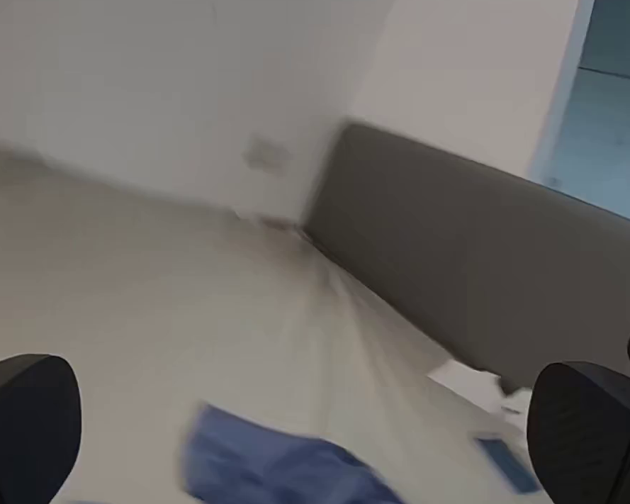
### I need to know which of pixel x=427, y=397 and pixel x=97, y=466 is farther from the camera.
Pixel x=427, y=397.

### I need to know which of pixel x=564, y=259 and pixel x=37, y=273 is farther from the camera.
Pixel x=564, y=259.

### I need to know which of pixel x=545, y=220 and pixel x=283, y=410 is farther from the camera.
Pixel x=545, y=220.

### How far do you reckon pixel x=427, y=397 is from pixel x=152, y=207? (in centimetres)
97.7 centimeters.

